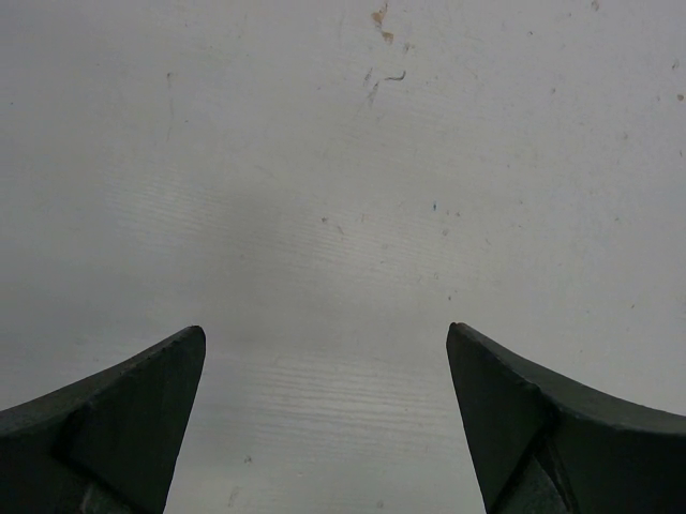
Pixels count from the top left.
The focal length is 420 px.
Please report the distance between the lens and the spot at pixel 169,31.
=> That's 241 millimeters.
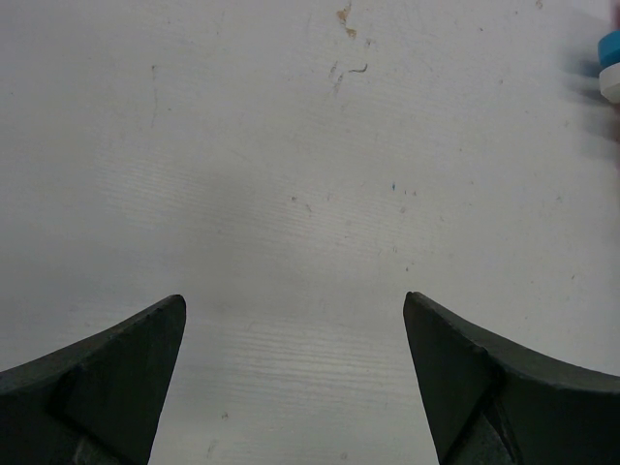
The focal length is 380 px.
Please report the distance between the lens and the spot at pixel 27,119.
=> That's 223 millimeters.
